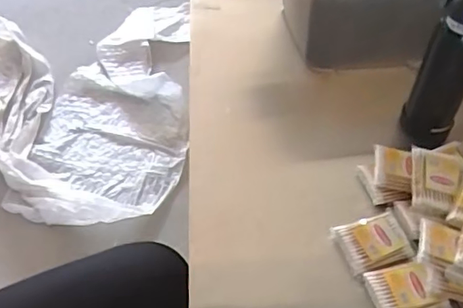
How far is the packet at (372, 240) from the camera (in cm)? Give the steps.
Opposite edges: (341, 254), (404, 231)
Physical span ≈ 7.5 cm
Span in the image = √((404 - 341)² + (254 - 231)²) = 67 px
Focal length ≈ 510 px
Depth = focal length × physical span / span in the image = 510 × 7.5 / 67 = 57.1 cm
